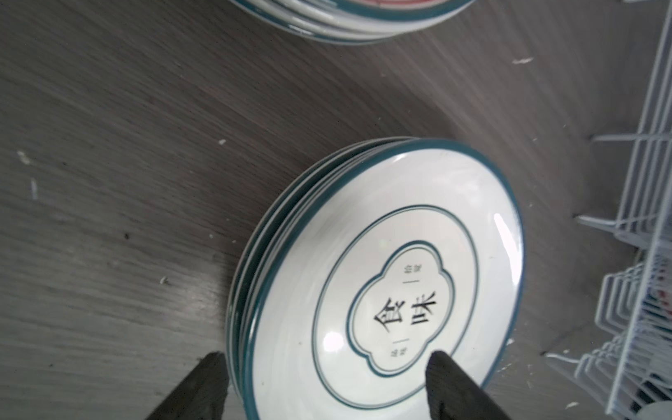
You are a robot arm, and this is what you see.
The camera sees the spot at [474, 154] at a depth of 14.1 centimetres.
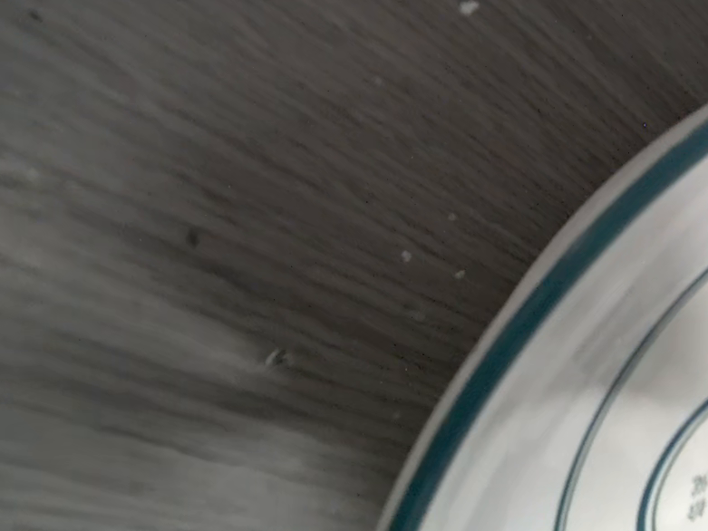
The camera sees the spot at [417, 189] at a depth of 10.7 centimetres.
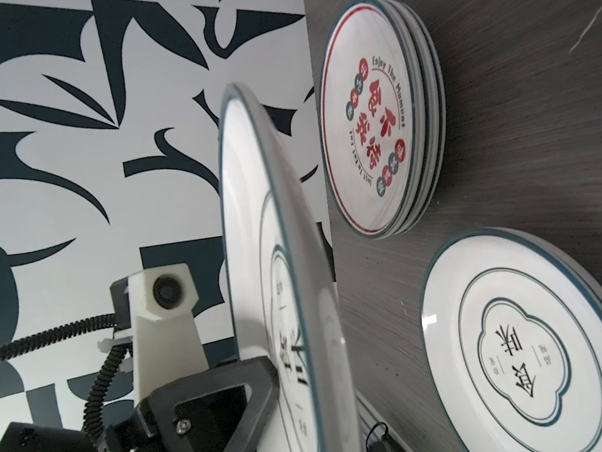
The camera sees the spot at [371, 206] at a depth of 36.7 centimetres.
